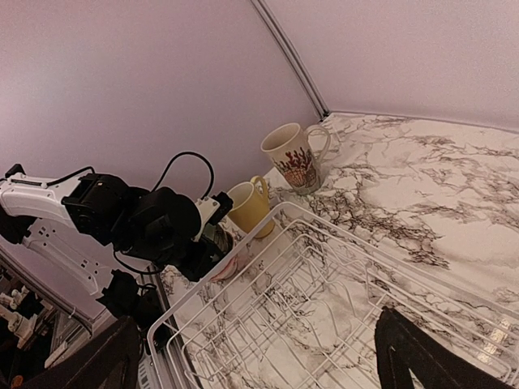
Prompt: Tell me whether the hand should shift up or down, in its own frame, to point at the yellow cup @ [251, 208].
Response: down

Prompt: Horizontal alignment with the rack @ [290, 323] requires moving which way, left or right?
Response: right

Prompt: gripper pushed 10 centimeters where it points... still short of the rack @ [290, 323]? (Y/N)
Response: Y

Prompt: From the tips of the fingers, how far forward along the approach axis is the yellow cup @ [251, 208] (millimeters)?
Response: 405 millimeters

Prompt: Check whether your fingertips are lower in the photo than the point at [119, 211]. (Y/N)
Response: Y

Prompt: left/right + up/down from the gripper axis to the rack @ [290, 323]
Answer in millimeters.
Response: 57 millimeters right, 264 millimeters down

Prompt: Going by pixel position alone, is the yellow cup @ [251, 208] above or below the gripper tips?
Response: above

